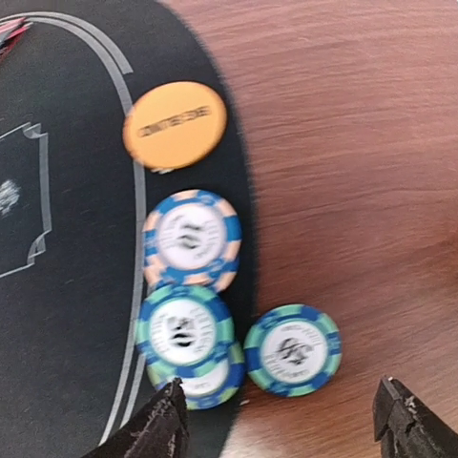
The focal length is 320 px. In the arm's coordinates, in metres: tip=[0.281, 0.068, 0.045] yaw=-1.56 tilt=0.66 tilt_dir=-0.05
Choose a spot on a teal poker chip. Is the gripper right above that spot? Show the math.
Teal poker chip: pixel (294, 343)
Where the gripper would land: (280, 378)
Gap right in the picture ≈ 0.006 m
Gap up in the picture ≈ 0.015 m
Picture right, in the arm's axes = (cos(yaw), sin(yaw)) = (cos(-1.56), sin(-1.56)) = (0.011, -1.000)
Picture up, in the arm's axes = (-sin(yaw), cos(yaw)) = (1.000, 0.011)
Move = gap right * picture right + gap up * picture up = 0.006 * (0.011, -1.000) + 0.015 * (1.000, 0.011) = (0.015, -0.006) m
New position = tip + move = (0.281, 0.068) + (0.015, -0.006) = (0.296, 0.062) m
Length of the move = sqrt(0.015^2 + (-0.006)^2) = 0.016 m
Lined up (within 0.02 m)? 0.016 < 0.02, so yes
